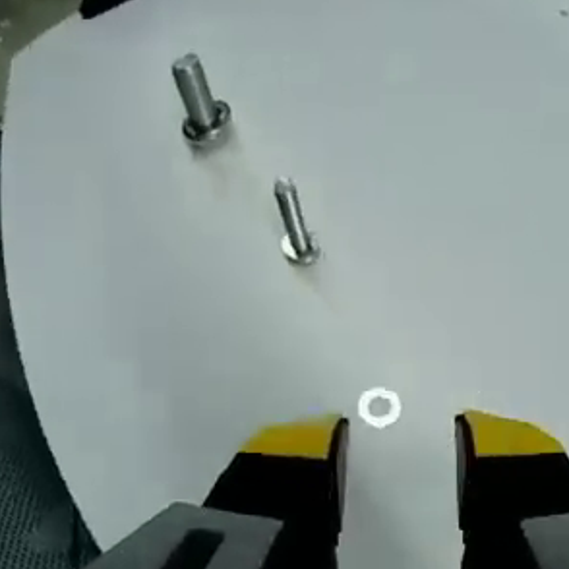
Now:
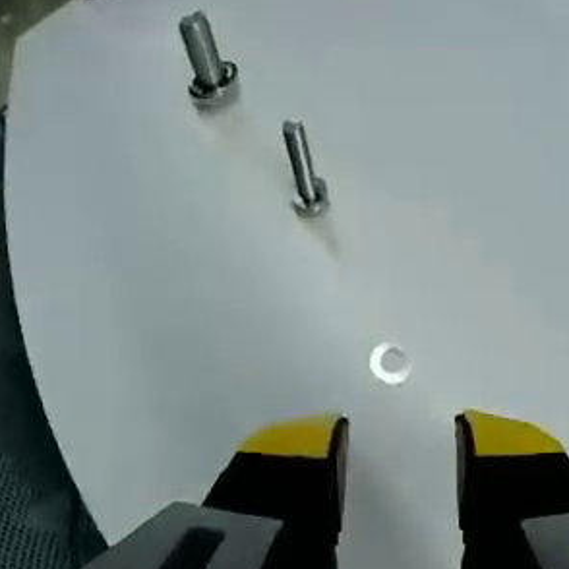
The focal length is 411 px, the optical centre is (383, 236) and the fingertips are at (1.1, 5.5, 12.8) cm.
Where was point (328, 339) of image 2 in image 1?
[320, 382]
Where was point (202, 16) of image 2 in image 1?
[195, 59]
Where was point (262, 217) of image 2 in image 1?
[254, 265]
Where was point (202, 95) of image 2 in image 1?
[195, 136]
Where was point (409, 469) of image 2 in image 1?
[401, 492]
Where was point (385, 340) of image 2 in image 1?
[374, 385]
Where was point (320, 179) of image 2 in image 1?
[312, 232]
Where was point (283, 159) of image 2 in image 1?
[275, 213]
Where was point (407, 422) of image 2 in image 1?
[399, 446]
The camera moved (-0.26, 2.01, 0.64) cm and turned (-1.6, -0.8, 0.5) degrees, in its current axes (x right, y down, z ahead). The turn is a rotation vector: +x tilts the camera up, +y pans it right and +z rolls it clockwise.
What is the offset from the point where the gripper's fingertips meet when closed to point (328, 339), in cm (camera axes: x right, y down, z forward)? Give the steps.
In image 1: (320, 382)
Lens distortion: too large to triangulate
Depth by eye ≈ 18.2 cm
Right of the camera ≈ -2.5 cm
Down from the camera ≈ 4.7 cm
Offset = (right, down, depth) − fingertips = (-2.5, 4.7, 18.2) − (1.1, 5.5, 12.8) = (-3.6, -0.8, 5.4) cm
Would closing now pinch that exact spot? no
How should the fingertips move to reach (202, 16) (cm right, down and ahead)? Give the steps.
In image 1: (195, 59)
Lens distortion: too large to triangulate
Depth by eye ≈ 20.6 cm
Right of the camera ≈ -11.1 cm
Down from the camera ≈ -13.4 cm
Offset = (right, down, depth) − fingertips = (-11.1, -13.4, 20.6) − (1.1, 5.5, 12.8) = (-12.2, -18.9, 7.8) cm
Would closing now pinch that exact spot? no
